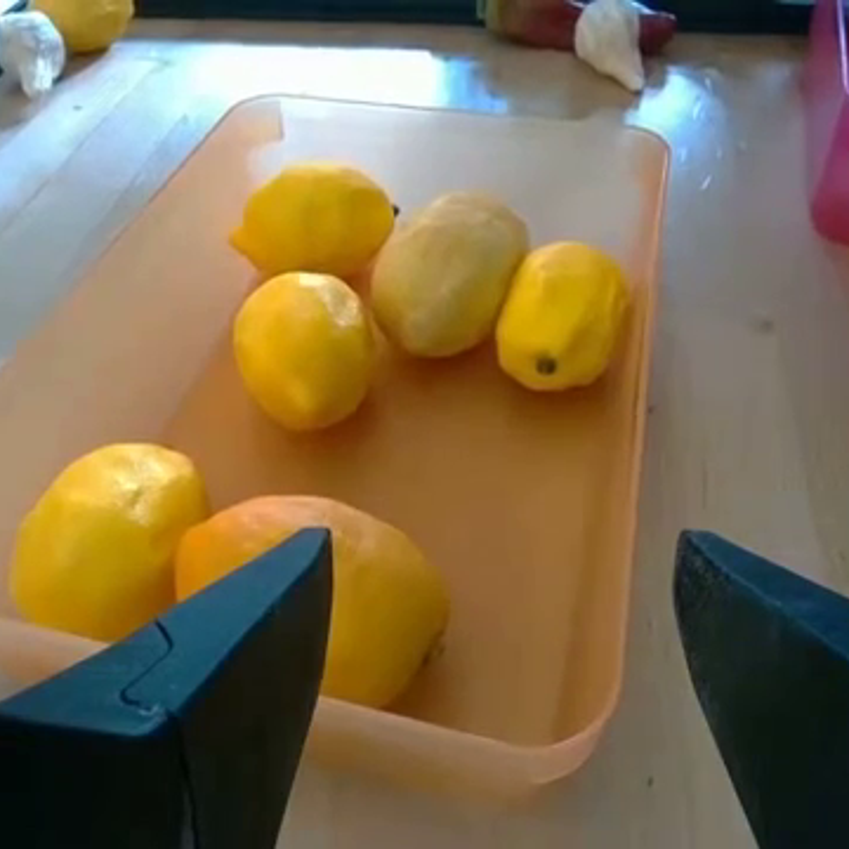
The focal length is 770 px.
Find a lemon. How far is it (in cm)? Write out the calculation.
Pixel: (119, 505)
Edge pixels: (31, 509), (170, 562)
Size in the image = √((170 − 31)² + (562 − 509)²) = 149 px
Real size ≈ 4.1 cm
Depth = focal length × real size ÷ size in the image = 770 × 4.1 ÷ 149 = 21.2 cm
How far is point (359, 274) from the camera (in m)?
0.33
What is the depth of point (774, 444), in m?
0.28
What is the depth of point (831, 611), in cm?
7.8
